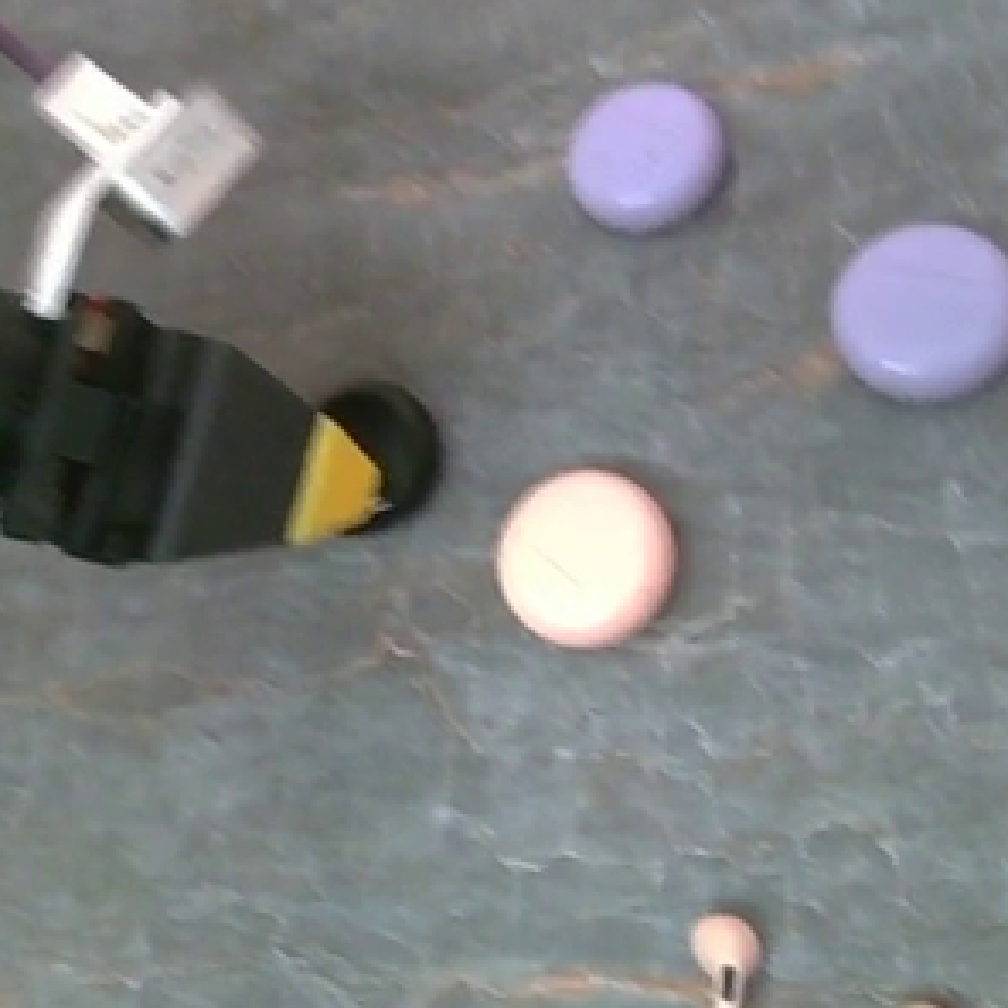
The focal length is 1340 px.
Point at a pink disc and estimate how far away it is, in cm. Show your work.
Position in the image: (587, 543)
Endpoints: (498, 560), (675, 560)
Size in pixels = 675 - 498 = 177 px
Physical size: about 4.9 cm
Distance = focal length * physical size / size in pixels = 1340 * 4.9 / 177 = 37.1 cm
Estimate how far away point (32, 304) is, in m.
0.35
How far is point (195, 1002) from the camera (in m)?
0.38
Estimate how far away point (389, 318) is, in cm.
45.0
